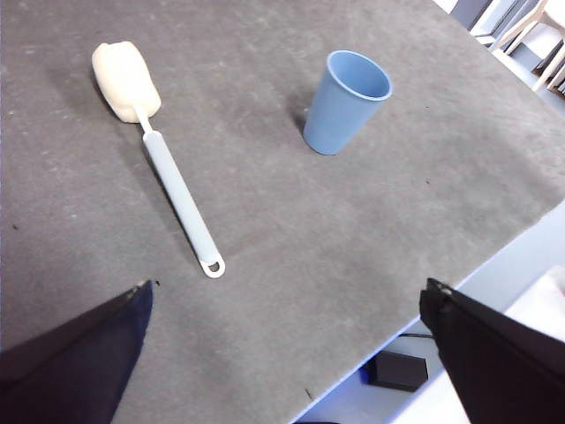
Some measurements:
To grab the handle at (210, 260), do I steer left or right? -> Left.
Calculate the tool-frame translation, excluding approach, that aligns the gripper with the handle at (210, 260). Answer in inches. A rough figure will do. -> Move the gripper 3 inches left and 4 inches down.
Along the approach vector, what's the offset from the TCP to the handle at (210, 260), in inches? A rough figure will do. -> The handle at (210, 260): 8 inches.
